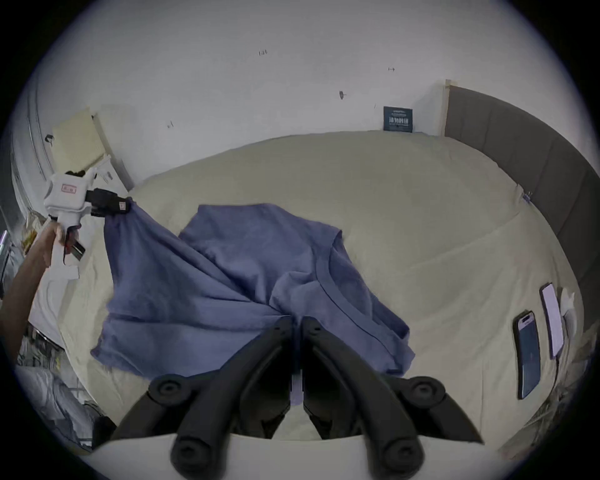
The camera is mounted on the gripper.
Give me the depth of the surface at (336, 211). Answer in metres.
Its depth is about 0.33 metres.

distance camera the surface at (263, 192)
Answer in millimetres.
421 millimetres or so.

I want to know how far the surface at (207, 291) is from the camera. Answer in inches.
Maybe 8 inches.

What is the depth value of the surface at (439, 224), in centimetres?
About 26 centimetres from the camera.

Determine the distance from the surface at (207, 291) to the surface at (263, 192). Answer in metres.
0.28 metres

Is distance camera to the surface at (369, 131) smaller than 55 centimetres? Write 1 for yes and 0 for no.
0

